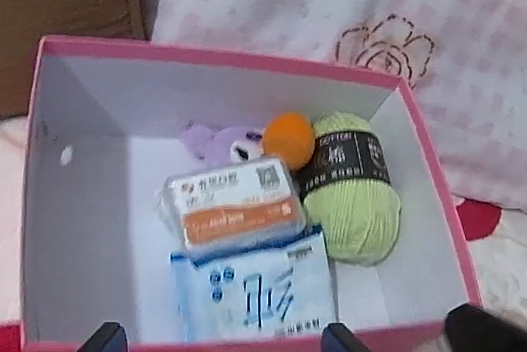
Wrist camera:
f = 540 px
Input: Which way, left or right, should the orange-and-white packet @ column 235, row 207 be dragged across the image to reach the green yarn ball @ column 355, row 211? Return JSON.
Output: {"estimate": "right"}
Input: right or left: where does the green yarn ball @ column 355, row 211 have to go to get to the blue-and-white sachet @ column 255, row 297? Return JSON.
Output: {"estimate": "left"}
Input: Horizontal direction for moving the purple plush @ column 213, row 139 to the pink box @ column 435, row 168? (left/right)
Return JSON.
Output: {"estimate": "right"}
